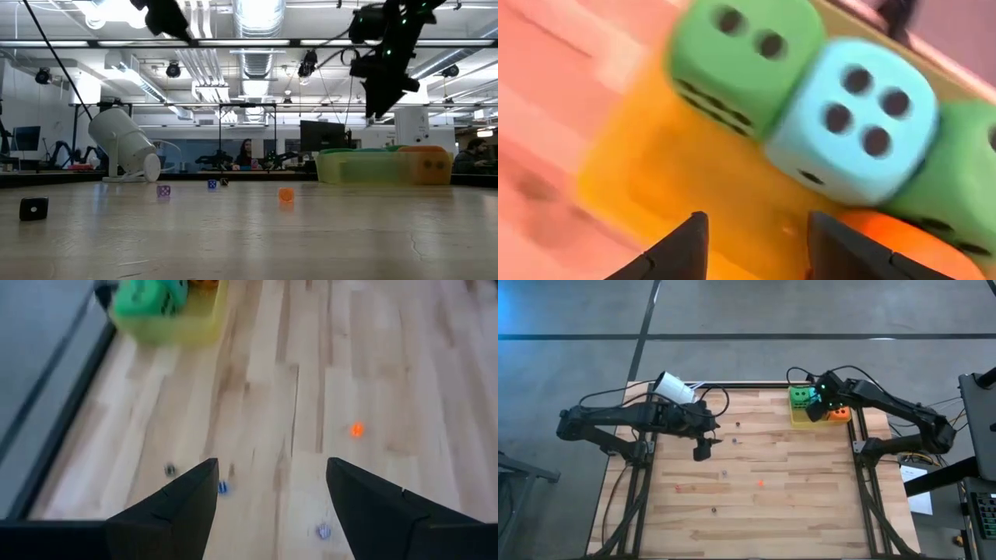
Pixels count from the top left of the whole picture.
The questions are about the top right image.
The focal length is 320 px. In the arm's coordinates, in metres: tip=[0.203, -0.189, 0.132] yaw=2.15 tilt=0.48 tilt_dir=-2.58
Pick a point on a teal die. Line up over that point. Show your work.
Teal die: pixel (860, 117)
Where the gripper would land: (745, 221)
Offset right in the picture ≈ 0.060 m
Offset up in the picture ≈ 0.059 m
Picture right, in the arm's axes = (cos(yaw), sin(yaw)) = (cos(2.15), sin(2.15)) = (-0.547, 0.837)
Picture up, in the arm's axes = (-sin(yaw), cos(yaw)) = (-0.837, -0.547)
Move = offset right * picture right + offset up * picture up = 0.060 * (-0.547, 0.837) + 0.059 * (-0.837, -0.547) = (-0.082, 0.018) m
Goal = tip + move = (0.203, -0.189) + (-0.082, 0.018) = (0.121, -0.171) m
Length of the move = sqrt((-0.082)^2 + 0.018^2) = 0.084 m
Lined up before moving (within 0.02 m)? 0.084 >= 0.02, so no
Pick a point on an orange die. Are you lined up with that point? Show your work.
Orange die: pixel (919, 247)
Where the gripper would land: (745, 221)
Offset right in the picture ≈ 0.093 m
Offset up in the picture ≈ -0.012 m
Picture right, in the arm's axes = (cos(yaw), sin(yaw)) = (cos(2.15), sin(2.15)) = (-0.547, 0.837)
Picture up, in the arm's axes = (-sin(yaw), cos(yaw)) = (-0.837, -0.547)
Move = offset right * picture right + offset up * picture up = 0.093 * (-0.547, 0.837) + (-0.012) * (-0.837, -0.547) = (-0.041, 0.084) m
Goal = tip + move = (0.203, -0.189) + (-0.041, 0.084) = (0.162, -0.105) m
Length of the move = sqrt((-0.041)^2 + 0.084^2) = 0.093 m
Lined up (within 0.02 m)? 0.093 >= 0.02, so no
